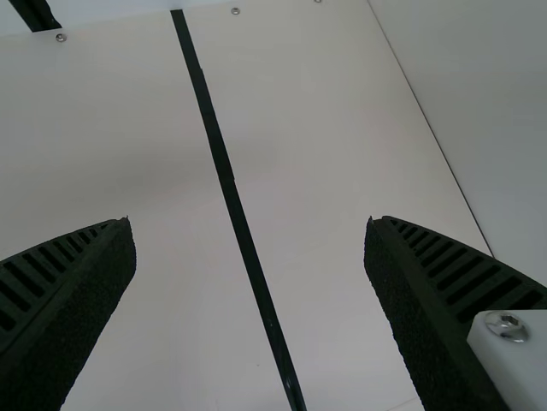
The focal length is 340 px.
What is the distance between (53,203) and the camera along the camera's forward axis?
40.2 cm

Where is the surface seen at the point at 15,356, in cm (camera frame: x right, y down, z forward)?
(-4.8, 2.8, 6.2)

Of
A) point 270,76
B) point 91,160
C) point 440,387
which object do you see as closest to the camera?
point 440,387

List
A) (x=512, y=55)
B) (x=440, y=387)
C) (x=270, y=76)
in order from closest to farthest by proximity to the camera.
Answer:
(x=440, y=387) → (x=512, y=55) → (x=270, y=76)

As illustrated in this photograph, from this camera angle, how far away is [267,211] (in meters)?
0.429

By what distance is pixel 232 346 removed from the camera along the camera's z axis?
1.233 ft

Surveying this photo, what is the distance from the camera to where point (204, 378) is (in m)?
0.362

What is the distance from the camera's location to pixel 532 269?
1.307ft

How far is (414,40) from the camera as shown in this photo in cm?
48.4

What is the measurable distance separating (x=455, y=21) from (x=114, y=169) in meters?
0.462

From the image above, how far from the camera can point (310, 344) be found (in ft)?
1.266

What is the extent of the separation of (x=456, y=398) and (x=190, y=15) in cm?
57.8

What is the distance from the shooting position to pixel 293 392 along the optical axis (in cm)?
36.8

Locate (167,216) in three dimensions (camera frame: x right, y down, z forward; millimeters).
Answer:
(-132, 14, 412)

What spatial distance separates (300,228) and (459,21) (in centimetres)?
31.7

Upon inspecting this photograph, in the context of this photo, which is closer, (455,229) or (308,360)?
(308,360)

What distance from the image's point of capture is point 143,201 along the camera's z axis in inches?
16.33

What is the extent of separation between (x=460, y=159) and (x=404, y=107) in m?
0.112

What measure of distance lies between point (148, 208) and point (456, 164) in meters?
0.421

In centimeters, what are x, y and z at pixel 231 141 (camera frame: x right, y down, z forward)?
(-5.8, -8.5, 45.3)

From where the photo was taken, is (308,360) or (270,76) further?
(270,76)

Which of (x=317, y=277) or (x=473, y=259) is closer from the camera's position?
(x=473, y=259)

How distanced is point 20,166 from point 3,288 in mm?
425
